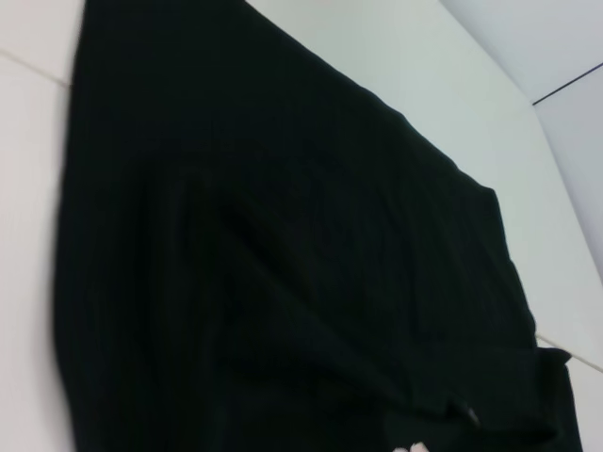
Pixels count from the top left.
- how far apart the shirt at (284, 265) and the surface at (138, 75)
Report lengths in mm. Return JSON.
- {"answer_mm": 143}
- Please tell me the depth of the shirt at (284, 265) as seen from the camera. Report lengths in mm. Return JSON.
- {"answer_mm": 360}
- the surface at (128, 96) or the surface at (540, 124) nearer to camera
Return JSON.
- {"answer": "surface at (128, 96)"}
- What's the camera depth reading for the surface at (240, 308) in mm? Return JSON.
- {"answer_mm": 315}
